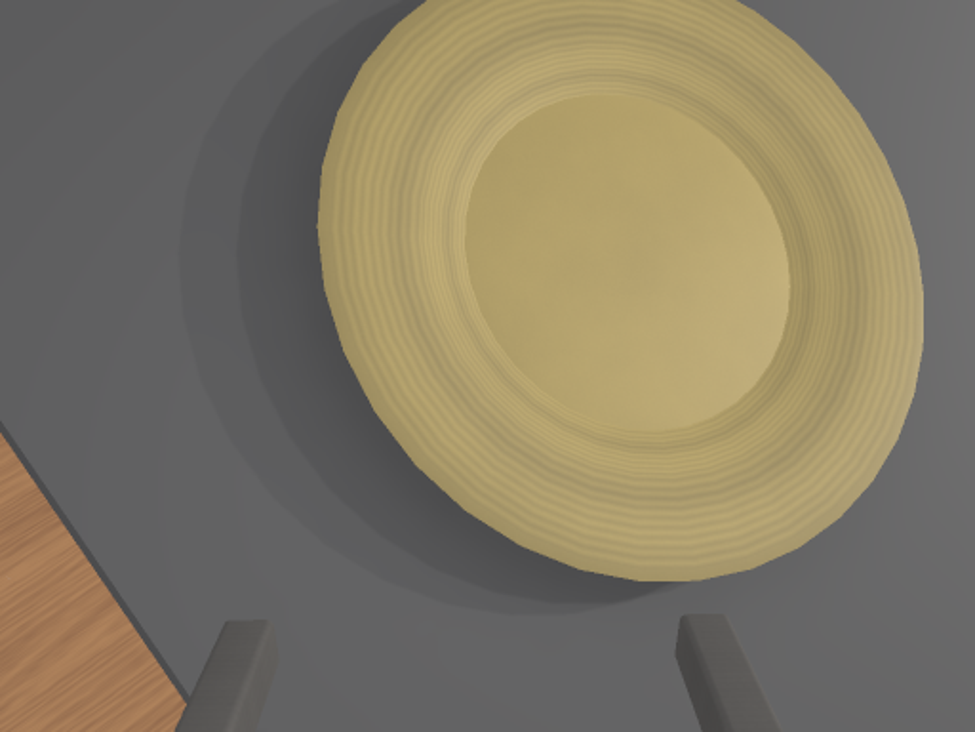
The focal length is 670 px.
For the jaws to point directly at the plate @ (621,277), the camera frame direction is up.
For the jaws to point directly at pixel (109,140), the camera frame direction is up.
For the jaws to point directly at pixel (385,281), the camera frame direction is up.
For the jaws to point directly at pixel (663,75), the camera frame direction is up.
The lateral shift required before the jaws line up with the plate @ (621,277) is 4.6 cm to the right.
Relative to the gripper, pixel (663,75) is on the right.
